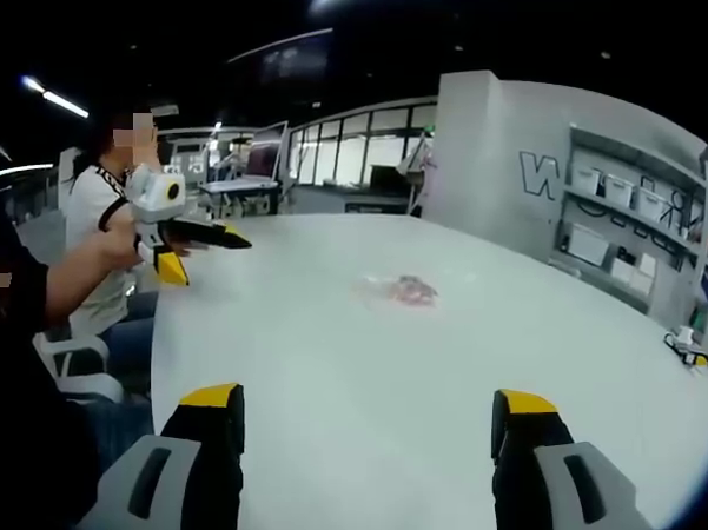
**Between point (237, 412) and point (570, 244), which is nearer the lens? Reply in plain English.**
Point (237, 412), by the look of it.

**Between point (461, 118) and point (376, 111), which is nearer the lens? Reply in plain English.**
Point (461, 118), by the look of it.

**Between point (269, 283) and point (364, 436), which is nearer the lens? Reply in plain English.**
Point (364, 436), by the look of it.

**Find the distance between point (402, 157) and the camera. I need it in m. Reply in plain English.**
3.68 m, roughly.

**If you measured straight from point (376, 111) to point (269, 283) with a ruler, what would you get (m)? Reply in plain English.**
It's about 4.51 m.

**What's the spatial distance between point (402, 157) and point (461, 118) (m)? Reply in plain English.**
Looks like 1.43 m.

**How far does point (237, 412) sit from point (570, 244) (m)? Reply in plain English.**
Close to 2.53 m.

